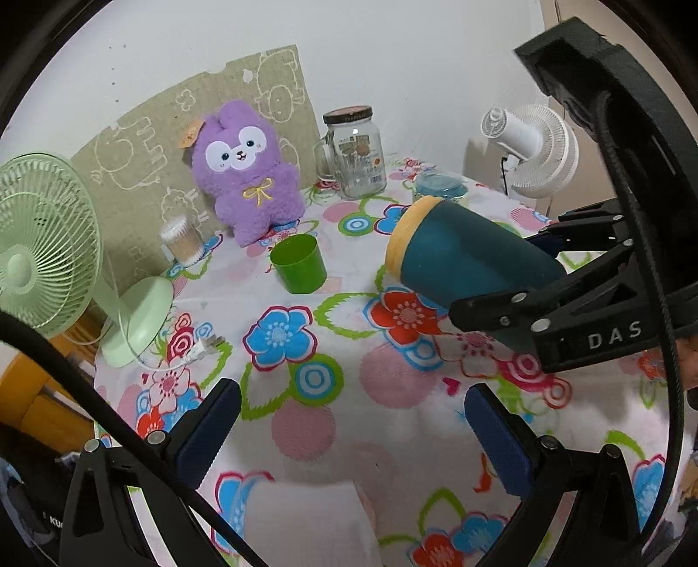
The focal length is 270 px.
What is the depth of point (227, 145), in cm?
30.1
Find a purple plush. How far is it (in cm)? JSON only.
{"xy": [248, 174], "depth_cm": 32.1}
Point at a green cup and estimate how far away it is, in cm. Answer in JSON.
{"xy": [299, 264], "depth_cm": 25.8}
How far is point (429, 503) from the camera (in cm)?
14.1
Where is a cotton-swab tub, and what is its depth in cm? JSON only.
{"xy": [181, 240], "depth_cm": 35.4}
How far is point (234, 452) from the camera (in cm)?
18.8
